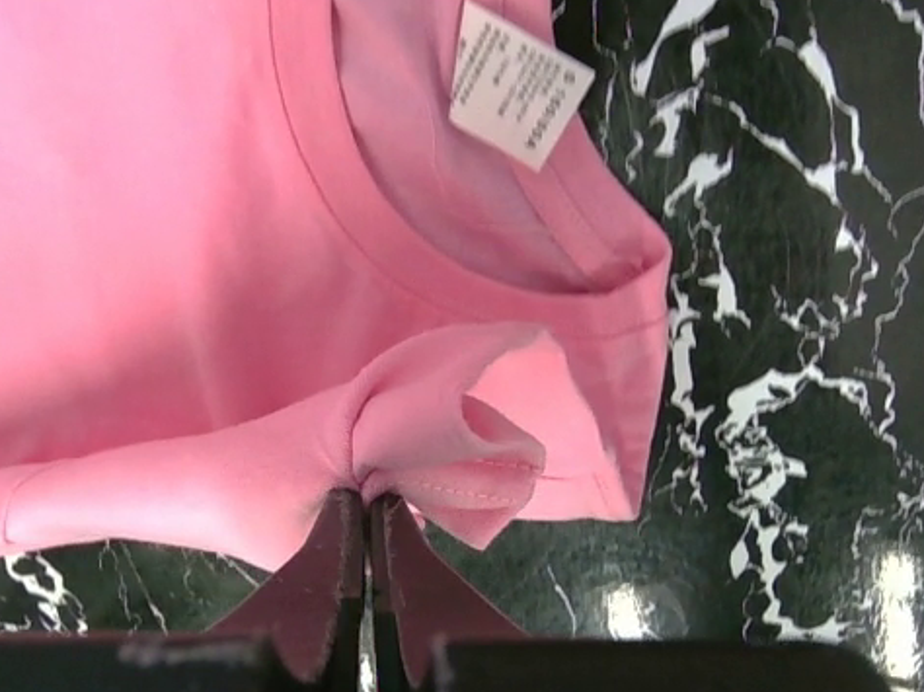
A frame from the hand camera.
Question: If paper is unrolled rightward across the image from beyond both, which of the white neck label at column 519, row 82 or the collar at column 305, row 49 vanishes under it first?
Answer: the collar

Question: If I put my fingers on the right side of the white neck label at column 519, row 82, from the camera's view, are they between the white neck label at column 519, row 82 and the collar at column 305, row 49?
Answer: no

